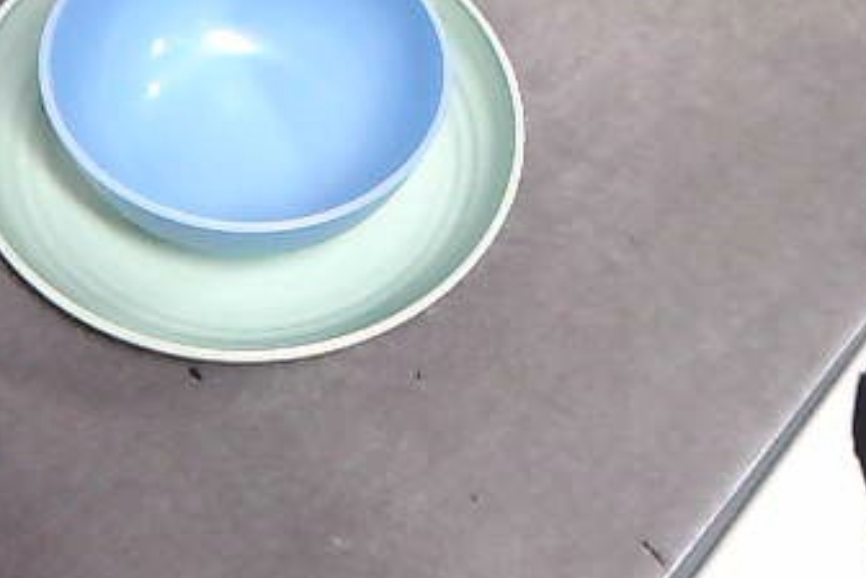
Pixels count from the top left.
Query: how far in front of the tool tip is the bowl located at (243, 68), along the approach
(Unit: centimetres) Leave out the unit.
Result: 32.9
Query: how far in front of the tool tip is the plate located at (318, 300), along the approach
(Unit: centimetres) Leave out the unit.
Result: 25.2
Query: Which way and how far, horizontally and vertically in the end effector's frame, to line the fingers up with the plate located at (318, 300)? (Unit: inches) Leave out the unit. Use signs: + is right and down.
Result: (-1.5, 5.1)
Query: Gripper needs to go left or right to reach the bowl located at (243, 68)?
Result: left
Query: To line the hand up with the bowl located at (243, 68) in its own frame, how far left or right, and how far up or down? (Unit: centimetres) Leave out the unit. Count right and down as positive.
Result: (-7.3, 6.8)
